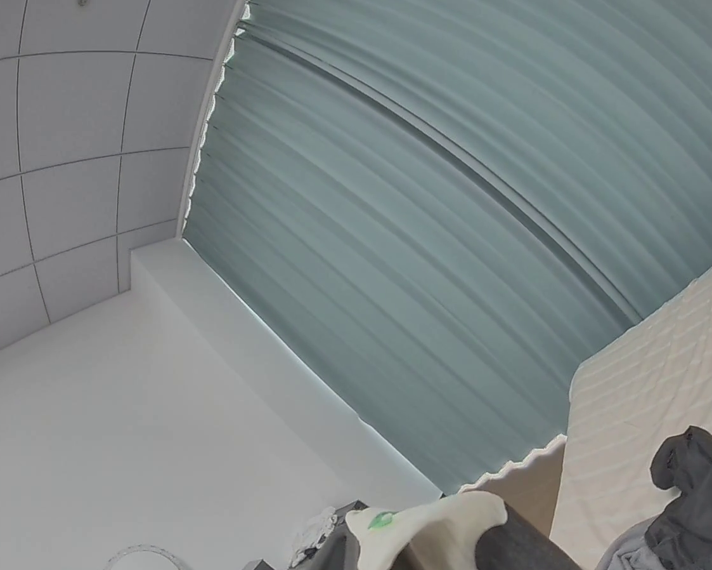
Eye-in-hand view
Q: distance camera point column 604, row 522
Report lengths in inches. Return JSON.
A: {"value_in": 18.0}
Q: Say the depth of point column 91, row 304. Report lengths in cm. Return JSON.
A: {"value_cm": 217.4}
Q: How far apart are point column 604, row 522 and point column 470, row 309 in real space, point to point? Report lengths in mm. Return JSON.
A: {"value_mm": 1133}
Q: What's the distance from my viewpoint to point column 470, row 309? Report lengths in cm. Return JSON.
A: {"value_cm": 153.4}
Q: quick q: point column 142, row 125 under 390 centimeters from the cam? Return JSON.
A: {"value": true}
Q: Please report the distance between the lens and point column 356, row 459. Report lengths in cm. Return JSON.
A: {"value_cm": 187.1}
